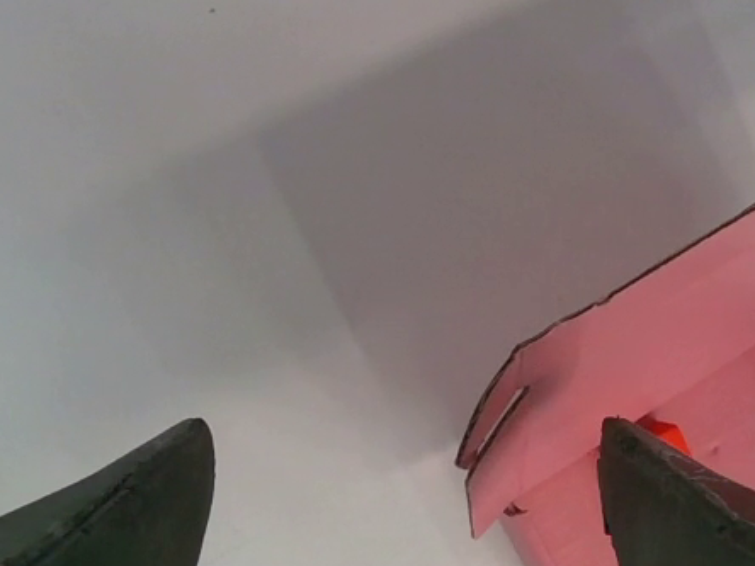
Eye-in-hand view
Is the pink paper box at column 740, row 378 less than 10 centimeters from where the fingers end? Write 1 for yes and 0 for no.
0

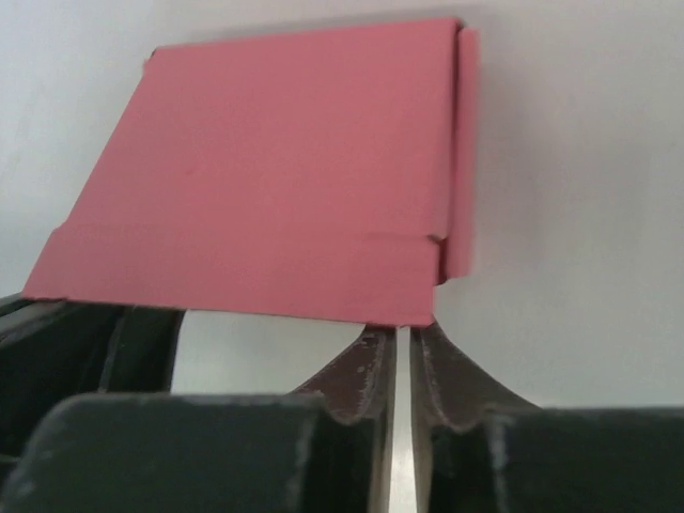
Is the pink paper box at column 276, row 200 less than 8 centimeters from where the fingers end? Write 1 for yes and 0 for no.
1

